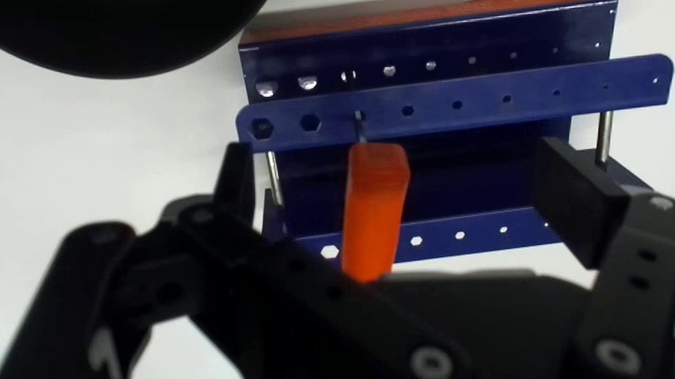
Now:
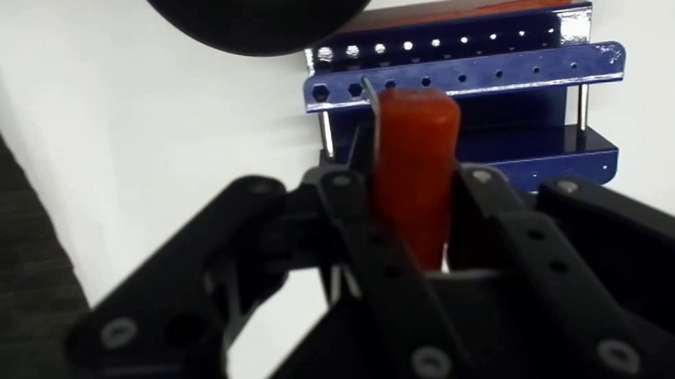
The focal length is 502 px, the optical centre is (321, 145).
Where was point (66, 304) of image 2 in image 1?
hidden
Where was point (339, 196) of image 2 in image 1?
on the gripper
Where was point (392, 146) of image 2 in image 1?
moved
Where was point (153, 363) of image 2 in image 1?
on the gripper
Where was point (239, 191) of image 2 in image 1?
on the gripper
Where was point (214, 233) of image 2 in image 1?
on the gripper
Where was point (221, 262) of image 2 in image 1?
on the gripper
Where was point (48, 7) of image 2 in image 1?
out of view
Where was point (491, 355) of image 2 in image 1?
on the gripper
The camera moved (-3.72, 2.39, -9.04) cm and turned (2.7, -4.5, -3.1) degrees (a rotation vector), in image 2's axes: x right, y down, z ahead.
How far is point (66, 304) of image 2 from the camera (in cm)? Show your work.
Match in image 1: hidden, so can't triangulate
Depth ≈ 155.0 cm
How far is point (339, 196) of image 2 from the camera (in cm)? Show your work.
Match in image 1: it moves with the camera, so can't triangulate
Depth ≈ 12.0 cm
